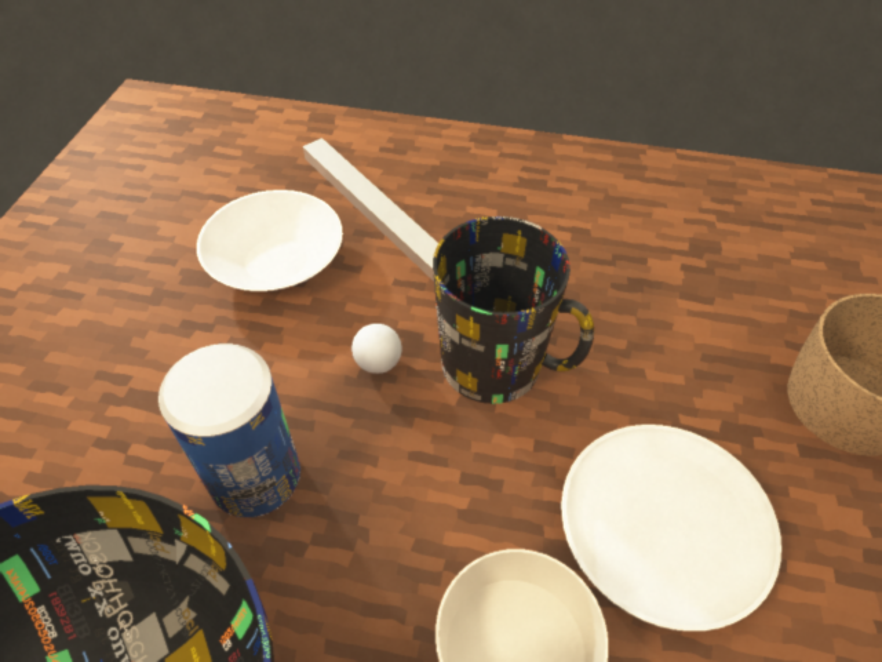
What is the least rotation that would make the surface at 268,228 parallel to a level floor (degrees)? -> approx. 35 deg
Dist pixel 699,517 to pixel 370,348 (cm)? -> approx. 27 cm
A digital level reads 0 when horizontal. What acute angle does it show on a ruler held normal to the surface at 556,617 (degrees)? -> approx. 90 deg
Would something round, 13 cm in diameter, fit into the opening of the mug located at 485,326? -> no
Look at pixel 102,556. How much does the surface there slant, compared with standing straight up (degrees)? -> approx. 29 deg
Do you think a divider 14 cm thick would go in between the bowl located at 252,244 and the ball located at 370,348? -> no
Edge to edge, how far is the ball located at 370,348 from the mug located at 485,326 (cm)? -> approx. 3 cm
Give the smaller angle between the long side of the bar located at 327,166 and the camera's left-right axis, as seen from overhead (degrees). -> approx. 52 deg
